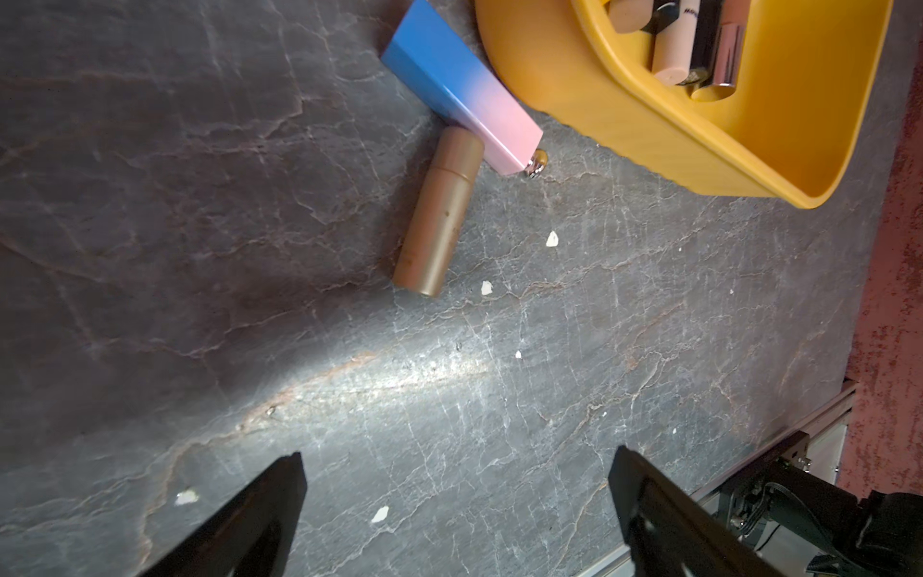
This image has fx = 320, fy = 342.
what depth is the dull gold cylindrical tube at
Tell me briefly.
Estimated at 13.0cm.
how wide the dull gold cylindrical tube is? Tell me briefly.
Looks like 2.0cm.
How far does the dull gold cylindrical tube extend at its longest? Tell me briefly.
Approximately 6.4cm.
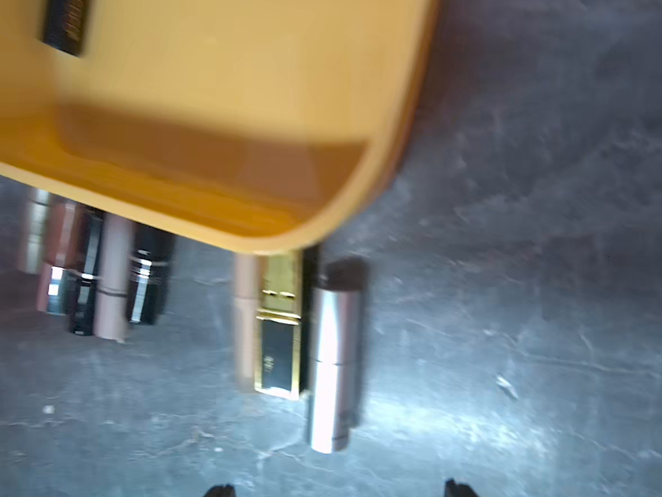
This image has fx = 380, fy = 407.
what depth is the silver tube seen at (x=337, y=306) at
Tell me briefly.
Estimated at 17.5cm.
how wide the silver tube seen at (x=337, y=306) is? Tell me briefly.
Looks like 2.2cm.
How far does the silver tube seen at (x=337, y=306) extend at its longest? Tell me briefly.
Approximately 7.5cm.
